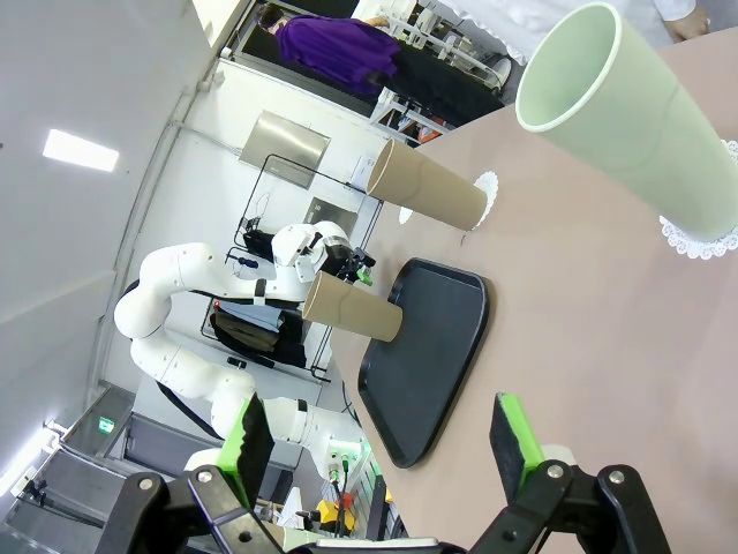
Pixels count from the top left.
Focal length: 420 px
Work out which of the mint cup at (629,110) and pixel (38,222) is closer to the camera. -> The mint cup at (629,110).
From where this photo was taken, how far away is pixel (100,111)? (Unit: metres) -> Approx. 2.299 metres.
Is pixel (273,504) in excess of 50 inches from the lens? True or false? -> True.
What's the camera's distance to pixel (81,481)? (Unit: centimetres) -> Approx. 270.0 centimetres.
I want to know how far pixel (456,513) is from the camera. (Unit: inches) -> Approx. 14.9 inches.
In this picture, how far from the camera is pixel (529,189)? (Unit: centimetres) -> Approx. 47.2 centimetres.
